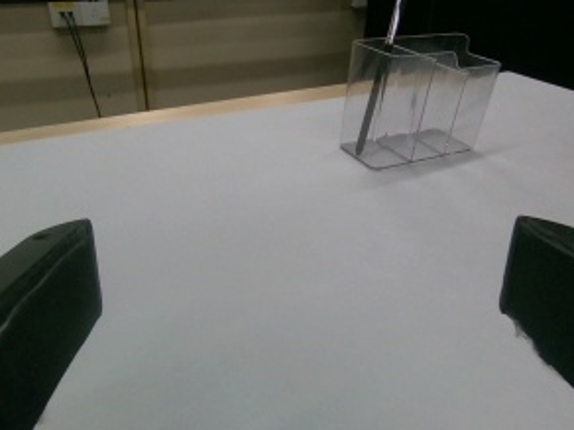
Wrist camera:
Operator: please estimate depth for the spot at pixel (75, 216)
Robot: approx. 0.300 meters
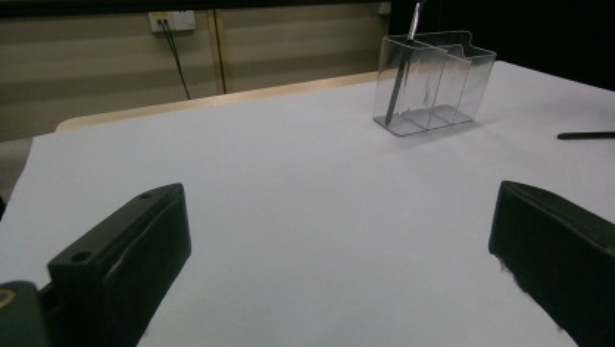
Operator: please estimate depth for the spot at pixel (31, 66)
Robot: approx. 1.132 meters
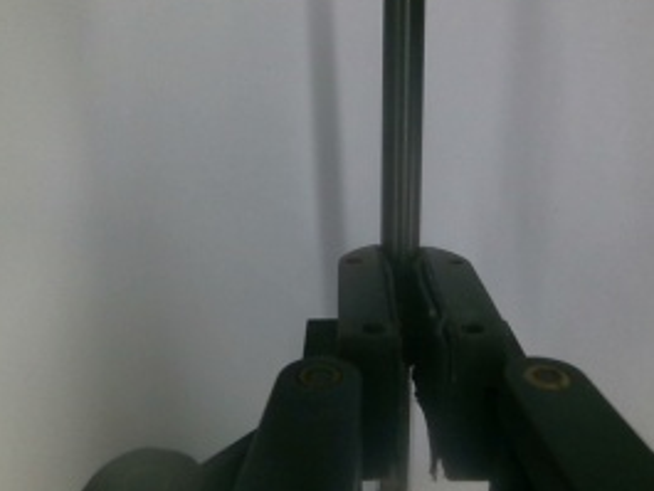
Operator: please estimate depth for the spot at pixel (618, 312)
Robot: approx. 0.158 meters
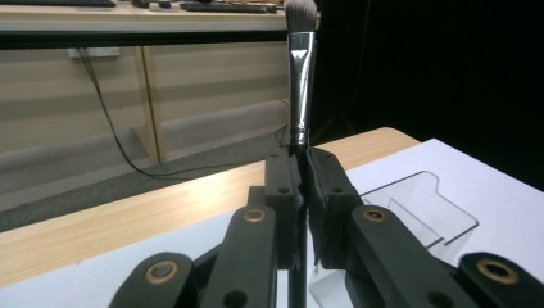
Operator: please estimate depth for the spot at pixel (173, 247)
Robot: approx. 0.284 meters
